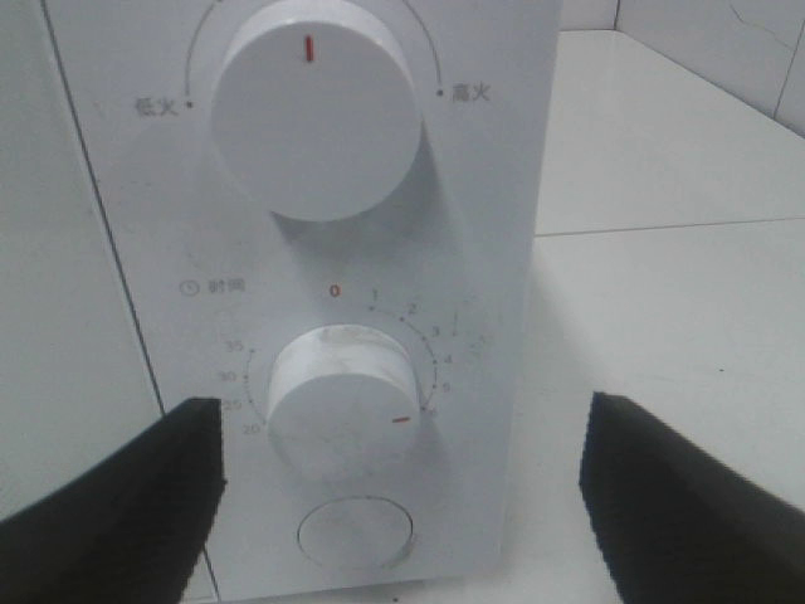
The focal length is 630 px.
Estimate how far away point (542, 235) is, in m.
0.446
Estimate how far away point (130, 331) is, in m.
0.149
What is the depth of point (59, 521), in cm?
7.5
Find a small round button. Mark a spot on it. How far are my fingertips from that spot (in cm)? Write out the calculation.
Where the fingertips would meet: at (404, 441), depth ≈ 12.0 cm
Small round button: at (354, 534), depth ≈ 19.6 cm
Ahead = object depth - fingertip depth = 19.6 - 12.0 = 7.6 cm
Right of the fingertips ≈ -1.5 cm
Down from the fingertips ≈ 4.8 cm
Distance = sqrt(ahead^2 + right^2 + down^2) = sqrt(7.6^2 + (-1.5)^2 + 4.8^2) = 9.1 cm
